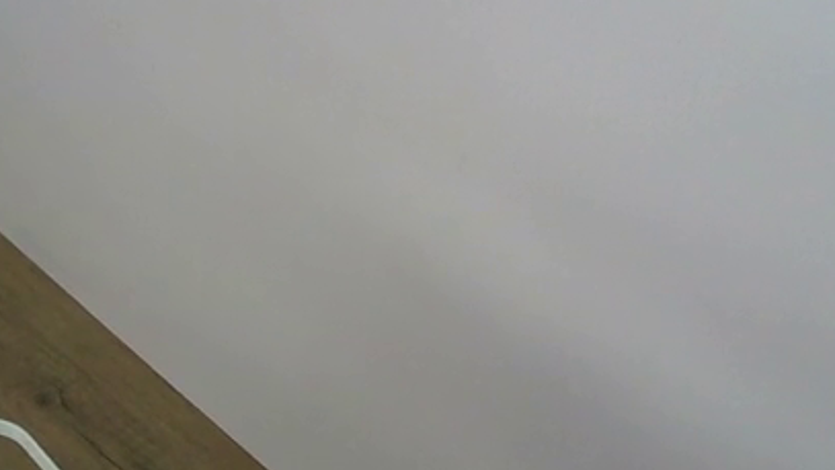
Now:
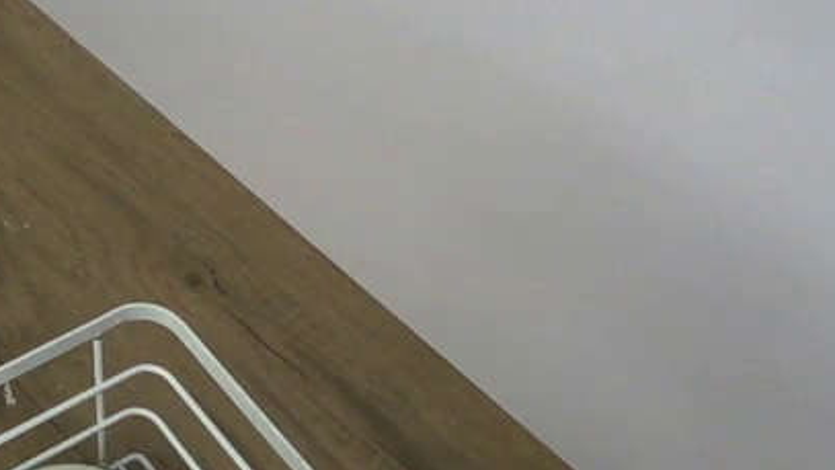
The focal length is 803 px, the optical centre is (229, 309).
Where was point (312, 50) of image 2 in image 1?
[149, 202]
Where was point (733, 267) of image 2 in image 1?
[473, 387]
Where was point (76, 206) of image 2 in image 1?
out of view
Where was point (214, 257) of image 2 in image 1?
[62, 378]
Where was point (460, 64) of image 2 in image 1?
[266, 222]
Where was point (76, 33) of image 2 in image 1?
out of view
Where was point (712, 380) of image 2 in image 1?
out of view
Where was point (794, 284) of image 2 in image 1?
[514, 399]
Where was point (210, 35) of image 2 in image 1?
[62, 184]
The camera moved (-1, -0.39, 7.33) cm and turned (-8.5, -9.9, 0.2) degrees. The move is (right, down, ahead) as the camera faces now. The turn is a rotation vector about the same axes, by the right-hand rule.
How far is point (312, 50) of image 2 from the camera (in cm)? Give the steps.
Same point in image 1: (149, 202)
Lens distortion: small
With the camera's turn undone = (149, 202) rotated by (8.5, 9.9, -0.2) degrees = (287, 78)
Parallax in y = 78 − 50 = 28 px
Pixels from centre = 78 − 309 = -231 px
Depth = (focal length × move down − pixels from centre × move ahead) ÷ parallax = (803 × (-0.39) − (-231) × 7.33) ÷ 28 = (-313.17 − (-1693.23)) ÷ 28 = 1380.06 ÷ 28 = 49.3 cm
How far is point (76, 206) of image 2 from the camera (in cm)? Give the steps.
Same point in image 1: out of view, so can't triangulate
Estimated depth ≈ 55.8 cm
